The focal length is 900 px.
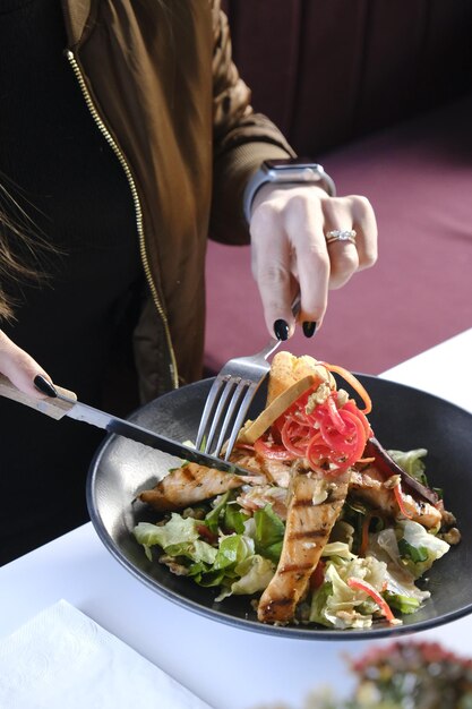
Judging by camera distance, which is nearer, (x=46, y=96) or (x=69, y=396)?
(x=69, y=396)

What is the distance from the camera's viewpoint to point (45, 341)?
1.32 m

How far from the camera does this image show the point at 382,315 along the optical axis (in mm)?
1852

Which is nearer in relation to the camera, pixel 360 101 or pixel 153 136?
pixel 153 136

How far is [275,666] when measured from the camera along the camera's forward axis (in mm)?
752

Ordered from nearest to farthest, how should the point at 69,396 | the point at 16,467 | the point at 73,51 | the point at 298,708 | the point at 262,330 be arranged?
the point at 298,708 → the point at 69,396 → the point at 73,51 → the point at 16,467 → the point at 262,330

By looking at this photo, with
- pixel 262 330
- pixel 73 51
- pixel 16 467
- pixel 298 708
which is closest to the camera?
pixel 298 708

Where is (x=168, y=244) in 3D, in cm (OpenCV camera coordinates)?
(-10, -17, 135)

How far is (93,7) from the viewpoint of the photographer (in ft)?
3.92

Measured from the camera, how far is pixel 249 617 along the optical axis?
0.78 m

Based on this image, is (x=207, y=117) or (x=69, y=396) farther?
(x=207, y=117)

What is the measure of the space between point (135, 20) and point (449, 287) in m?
0.95

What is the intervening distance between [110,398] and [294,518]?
2.98 ft

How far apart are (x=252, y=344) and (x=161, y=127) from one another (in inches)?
22.1

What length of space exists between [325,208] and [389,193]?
119 cm

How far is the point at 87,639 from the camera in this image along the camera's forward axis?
745 millimetres

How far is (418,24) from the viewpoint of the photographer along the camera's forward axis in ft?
8.50

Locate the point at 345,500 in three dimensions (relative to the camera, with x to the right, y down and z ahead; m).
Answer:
(0.11, 0.14, 0.89)

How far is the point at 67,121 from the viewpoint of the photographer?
3.96 feet

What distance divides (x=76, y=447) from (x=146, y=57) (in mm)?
607

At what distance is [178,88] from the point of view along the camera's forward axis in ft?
4.53

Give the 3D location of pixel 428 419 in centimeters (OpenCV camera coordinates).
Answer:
(22, 7, 103)

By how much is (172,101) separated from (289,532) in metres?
0.80
